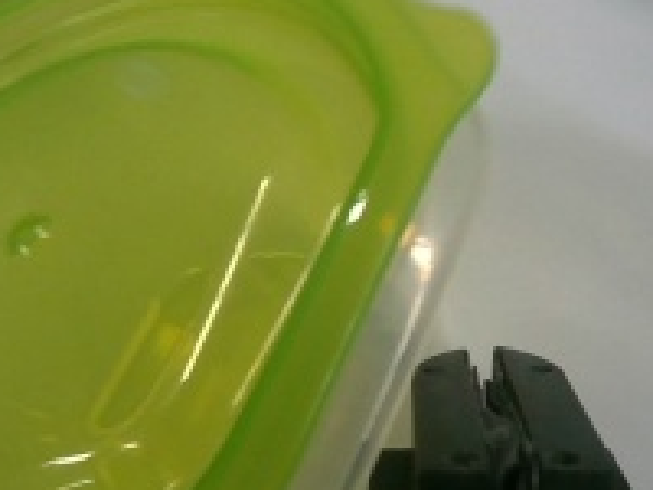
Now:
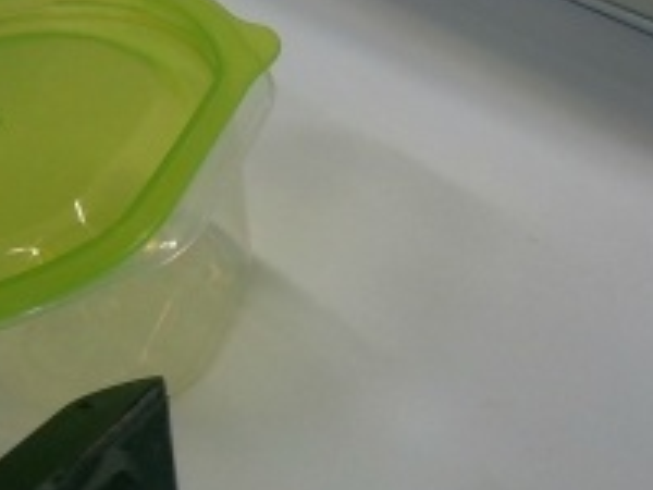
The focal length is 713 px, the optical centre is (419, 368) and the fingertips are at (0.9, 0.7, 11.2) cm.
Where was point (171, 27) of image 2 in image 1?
[299, 11]
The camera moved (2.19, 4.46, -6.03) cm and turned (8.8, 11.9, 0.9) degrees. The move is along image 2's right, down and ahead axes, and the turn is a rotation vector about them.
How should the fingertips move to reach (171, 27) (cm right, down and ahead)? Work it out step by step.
Same point in image 1: (299, 11)
Lens distortion: small
Corrected for the turn = (299, 11) rotated by (-8.8, -11.9, -0.9) degrees = (147, 126)
Shift in y = 126 - 27 = 99 px
Pixels from centre = 126 - 368 = -242 px
Depth = (focal length * move down - pixels from centre * move ahead) / shift = (713 * 4.46 - (-242) * (-6.03)) / 99 = (3179.98 - 1459.26) / 99 = 1720.72 / 99 = 17.4 cm
Right of the camera = (x - centre x) * depth / focal length = (171 - 419) * 17.4 / 713 = -6.1 cm
Down from the camera = (y - centre y) * depth / focal length = (27 - 368) * 17.4 / 713 = -8.3 cm
Offset = (right, down, depth) - fingertips = (-6.1, -8.3, 17.4) - (0.9, 0.7, 11.2) = (-7.0, -9.0, 6.2) cm
Would the fingertips close on that exact spot? no
